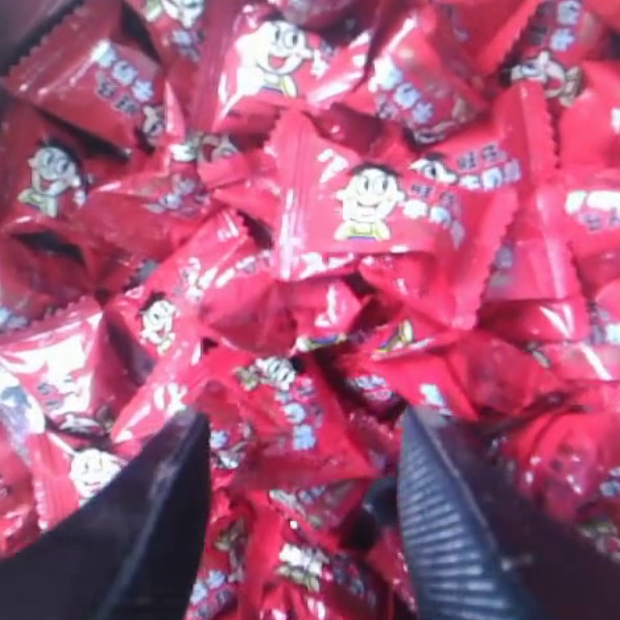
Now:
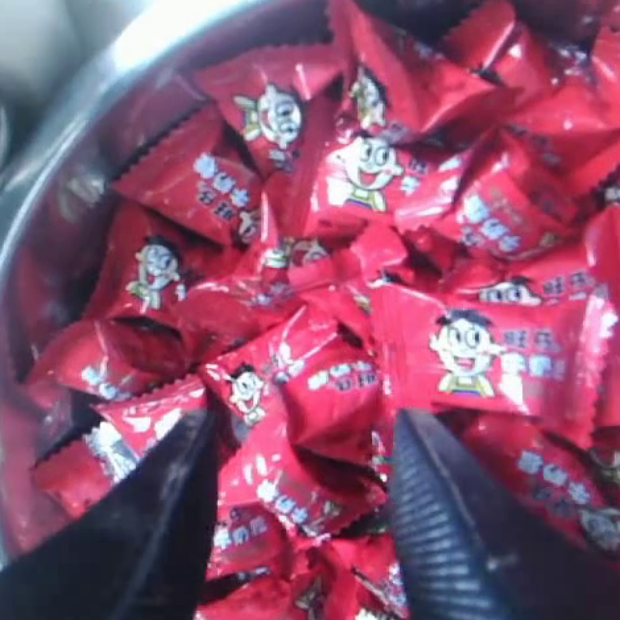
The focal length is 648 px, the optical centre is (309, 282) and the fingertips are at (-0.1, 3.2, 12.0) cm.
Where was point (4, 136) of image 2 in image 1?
out of view
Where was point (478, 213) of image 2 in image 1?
[390, 78]
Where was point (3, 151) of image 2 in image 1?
out of view
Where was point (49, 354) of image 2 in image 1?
out of view
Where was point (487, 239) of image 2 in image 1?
[401, 108]
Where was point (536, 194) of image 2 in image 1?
[446, 57]
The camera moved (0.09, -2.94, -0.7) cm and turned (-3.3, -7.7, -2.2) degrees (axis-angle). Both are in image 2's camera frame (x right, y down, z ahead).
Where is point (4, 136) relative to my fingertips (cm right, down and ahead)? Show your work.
In image 1: out of view, so can't triangulate
Depth ≈ 13.3 cm
Right of the camera = (x - centre x) × depth / focal length = (4 - 309) × 13.3 / 648 = -6.3 cm
Down from the camera = (y - centre y) × depth / focal length = (136 - 282) × 13.3 / 648 = -3.0 cm
From the fingertips = (right, down, depth) - fingertips = (-6.3, -3.0, 13.3) - (-0.1, 3.2, 12.0) = (-6.2, -6.2, 1.3) cm
Would the fingertips close on that exact spot? no
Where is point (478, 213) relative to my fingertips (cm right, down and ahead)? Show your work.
In image 1: (390, 78)
Lens distortion: small
Corrected for the turn = (390, 78) rotated by (3.3, 7.7, 2.2) degrees = (492, 35)
Shift in y = 35 - 213 = -178 px
Pixels from centre = 35 - 282 = -247 px
Depth = (focal length × move down - pixels from centre × move ahead) / shift = (648 × (-2.94) - (-247) × (-0.7)) / (-178) = (-1905.12 - 172.9) / (-178) = -2078.02 / (-178) = 11.7 cm
Right of the camera = (x - centre x) × depth / focal length = (478 - 309) × 11.7 / 648 = 3.1 cm
Down from the camera = (y - centre y) × depth / focal length = (213 - 282) × 11.7 / 648 = -1.2 cm
From the fingertips = (right, down, depth) - fingertips = (3.1, -1.2, 11.7) - (-0.1, 3.2, 12.0) = (3.2, -4.4, -0.3) cm
Would the fingertips close on that exact spot? no
